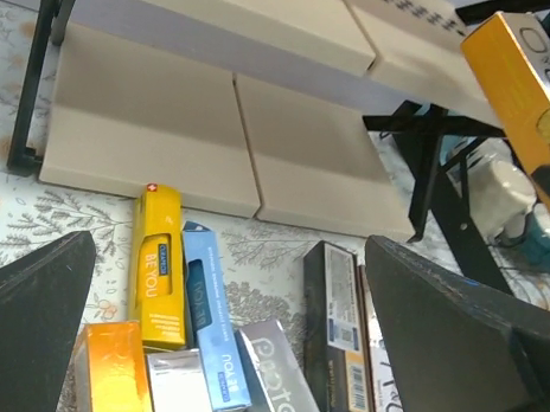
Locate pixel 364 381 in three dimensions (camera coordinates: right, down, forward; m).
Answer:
(0.079, 0.157, 0.427)

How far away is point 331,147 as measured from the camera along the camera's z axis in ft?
2.18

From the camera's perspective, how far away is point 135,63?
558 millimetres

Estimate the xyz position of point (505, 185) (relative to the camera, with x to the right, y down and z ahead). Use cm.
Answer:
(31.6, -2.9, 66.5)

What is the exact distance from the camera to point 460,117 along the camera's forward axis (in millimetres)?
603

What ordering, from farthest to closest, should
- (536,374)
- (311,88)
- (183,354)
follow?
(311,88)
(183,354)
(536,374)

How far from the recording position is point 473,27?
619 millimetres

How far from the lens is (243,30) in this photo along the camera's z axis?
335 mm

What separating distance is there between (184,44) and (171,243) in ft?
1.11

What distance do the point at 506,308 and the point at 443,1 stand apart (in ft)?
2.11

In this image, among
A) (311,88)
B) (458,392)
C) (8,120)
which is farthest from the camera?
(311,88)

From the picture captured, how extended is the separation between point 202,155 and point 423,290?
431 mm

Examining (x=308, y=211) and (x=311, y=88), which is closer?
(x=308, y=211)

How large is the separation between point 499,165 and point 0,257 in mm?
648

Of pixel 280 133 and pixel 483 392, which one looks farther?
pixel 280 133

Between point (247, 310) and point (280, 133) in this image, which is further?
point (280, 133)

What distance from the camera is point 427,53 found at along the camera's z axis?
0.46 metres

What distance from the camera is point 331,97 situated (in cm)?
74.6

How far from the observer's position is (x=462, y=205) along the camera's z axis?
65.1cm

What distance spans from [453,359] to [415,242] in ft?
1.90

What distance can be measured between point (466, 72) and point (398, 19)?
9.0 cm

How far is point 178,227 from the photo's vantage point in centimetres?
43.1

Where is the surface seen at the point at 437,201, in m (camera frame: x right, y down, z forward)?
(0.231, -0.006, 0.685)
